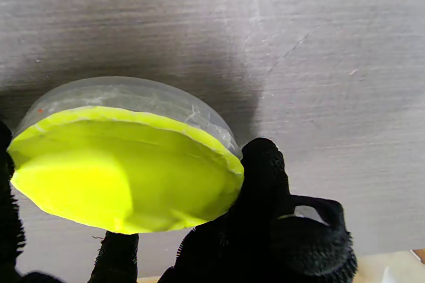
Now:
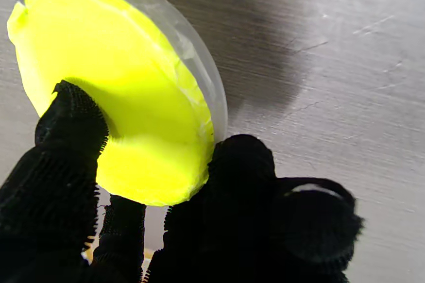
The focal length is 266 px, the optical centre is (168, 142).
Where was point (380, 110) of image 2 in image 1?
[400, 19]
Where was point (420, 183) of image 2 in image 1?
out of view
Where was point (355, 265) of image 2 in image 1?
[382, 217]
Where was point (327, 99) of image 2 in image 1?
[329, 26]
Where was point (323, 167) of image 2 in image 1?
[335, 122]
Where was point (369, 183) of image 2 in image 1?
[392, 123]
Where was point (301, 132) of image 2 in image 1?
[302, 86]
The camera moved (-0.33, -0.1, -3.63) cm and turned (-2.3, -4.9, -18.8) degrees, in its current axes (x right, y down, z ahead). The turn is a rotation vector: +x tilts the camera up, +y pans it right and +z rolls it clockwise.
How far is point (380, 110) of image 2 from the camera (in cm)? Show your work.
In image 1: (400, 19)
Lens distortion: too large to triangulate
Depth by eye ≈ 10.3 cm
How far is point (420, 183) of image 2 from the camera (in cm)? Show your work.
In image 1: out of view, so can't triangulate
Depth by eye ≈ 13.4 cm
